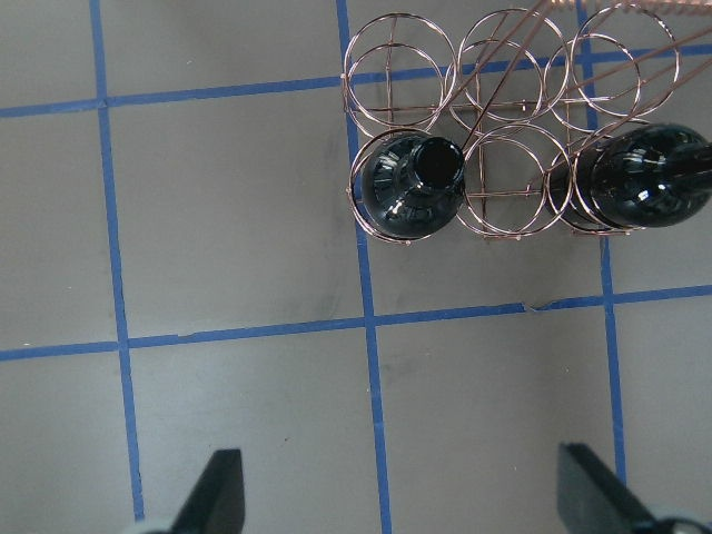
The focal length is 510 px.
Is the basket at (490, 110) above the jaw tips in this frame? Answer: Yes
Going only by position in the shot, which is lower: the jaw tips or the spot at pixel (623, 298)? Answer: The jaw tips
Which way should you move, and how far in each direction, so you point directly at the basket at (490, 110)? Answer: Right: 4.6 in; up: 7.1 in
